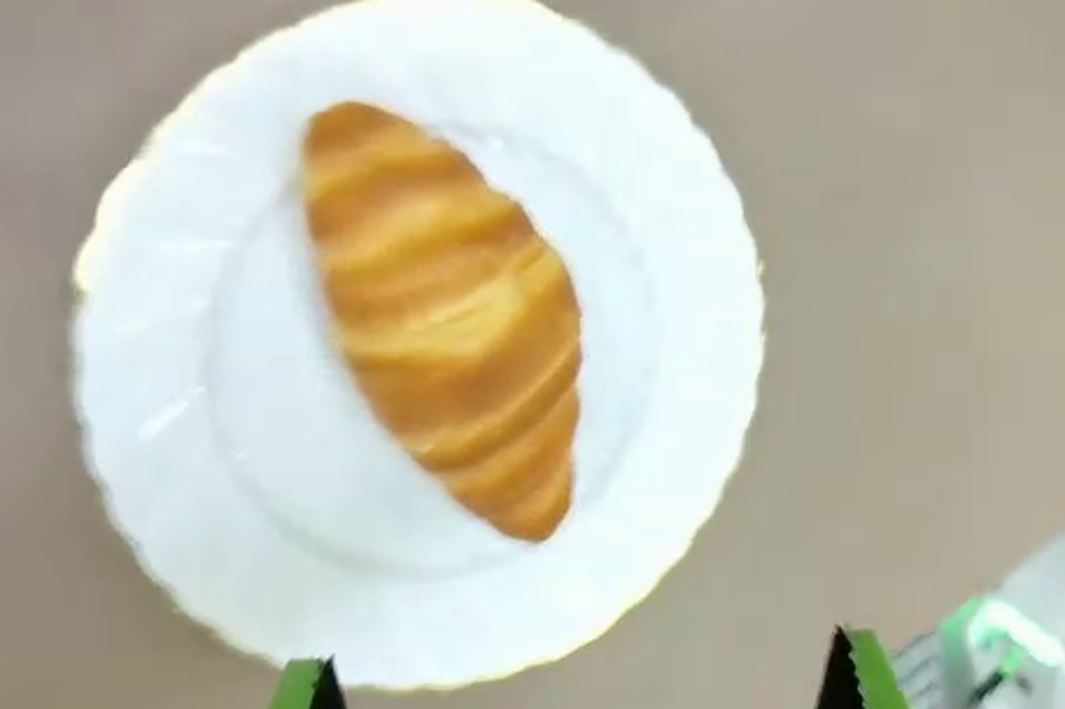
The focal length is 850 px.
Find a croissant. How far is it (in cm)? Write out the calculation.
Pixel: (441, 311)
Edge pixels: (357, 384), (544, 238)
Apparent size = sqrt((544 - 357)**2 + (384 - 238)**2) = 237 px
True size ~ 6.7 cm
Distance = focal length * true size / apparent size = 850 * 6.7 / 237 = 24.0 cm
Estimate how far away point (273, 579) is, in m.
0.26
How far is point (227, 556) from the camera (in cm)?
25.2
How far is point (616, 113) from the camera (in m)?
0.25
